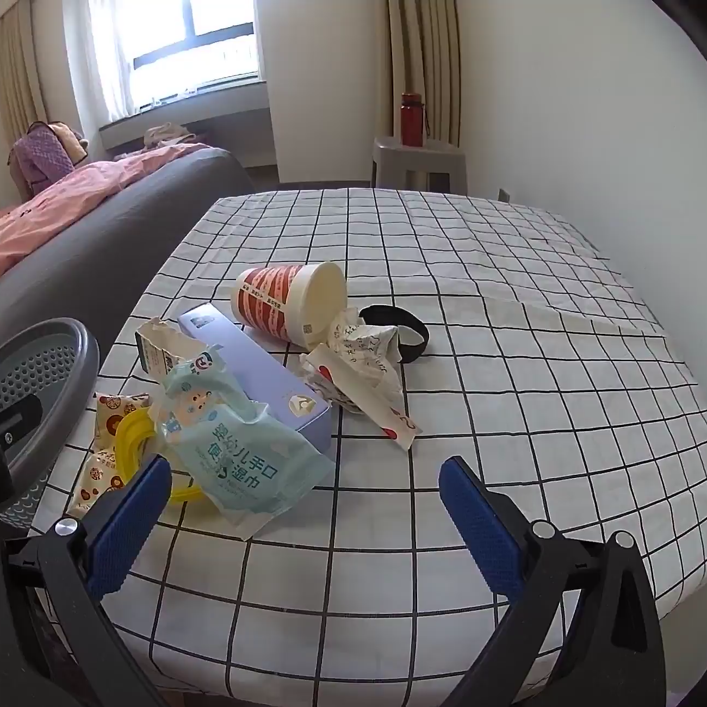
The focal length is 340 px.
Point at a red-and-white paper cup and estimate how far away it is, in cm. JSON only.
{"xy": [292, 303], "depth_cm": 23.4}
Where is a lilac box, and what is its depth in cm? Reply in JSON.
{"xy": [261, 376], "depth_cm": 20.3}
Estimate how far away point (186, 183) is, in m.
0.801
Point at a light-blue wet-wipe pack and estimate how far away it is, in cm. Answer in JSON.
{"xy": [246, 460], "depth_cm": 15.6}
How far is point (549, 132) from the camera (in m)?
0.576
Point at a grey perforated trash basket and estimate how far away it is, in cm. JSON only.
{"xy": [53, 361], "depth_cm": 35.8}
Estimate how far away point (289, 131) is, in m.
1.614
